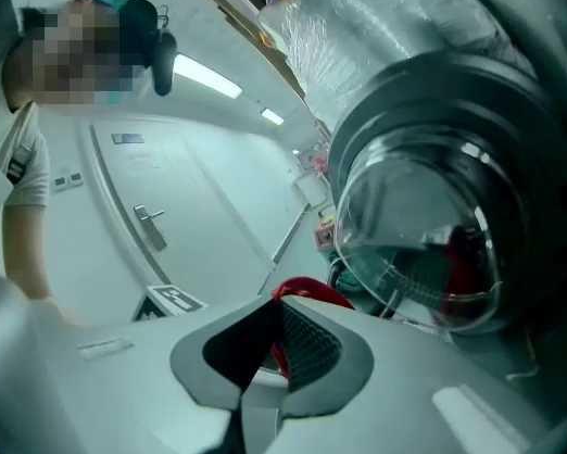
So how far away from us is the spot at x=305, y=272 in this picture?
It's 1.410 meters away.
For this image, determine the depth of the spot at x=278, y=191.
The spot at x=278, y=191 sits about 2.859 meters away.
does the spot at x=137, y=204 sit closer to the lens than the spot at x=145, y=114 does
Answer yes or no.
yes
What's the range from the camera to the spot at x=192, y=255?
1.121 meters.
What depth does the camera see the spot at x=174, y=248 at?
Close to 1.021 meters.
